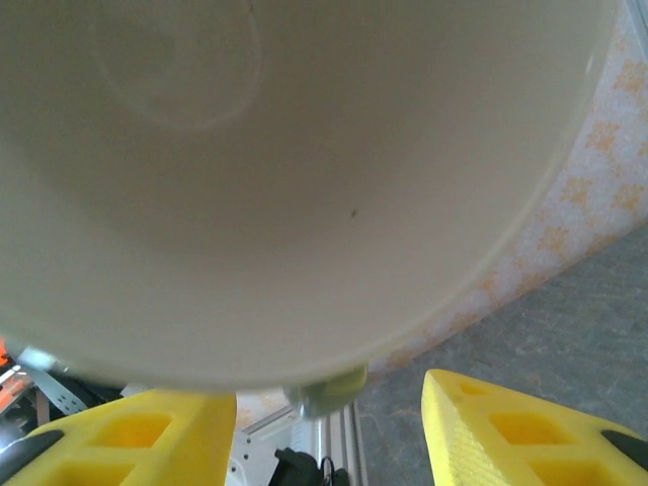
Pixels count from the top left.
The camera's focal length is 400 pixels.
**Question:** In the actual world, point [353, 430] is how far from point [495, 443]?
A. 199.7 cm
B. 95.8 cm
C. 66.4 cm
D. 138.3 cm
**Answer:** C. 66.4 cm

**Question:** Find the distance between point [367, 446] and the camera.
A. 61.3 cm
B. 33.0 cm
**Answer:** A. 61.3 cm

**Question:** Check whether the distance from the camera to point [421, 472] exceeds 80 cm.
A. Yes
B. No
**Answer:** B. No

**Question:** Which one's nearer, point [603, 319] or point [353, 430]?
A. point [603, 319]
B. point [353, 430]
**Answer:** A. point [603, 319]

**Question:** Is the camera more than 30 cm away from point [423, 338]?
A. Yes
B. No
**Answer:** A. Yes

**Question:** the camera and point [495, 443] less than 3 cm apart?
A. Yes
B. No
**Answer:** B. No

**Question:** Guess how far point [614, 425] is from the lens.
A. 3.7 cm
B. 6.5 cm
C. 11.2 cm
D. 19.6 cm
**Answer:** B. 6.5 cm

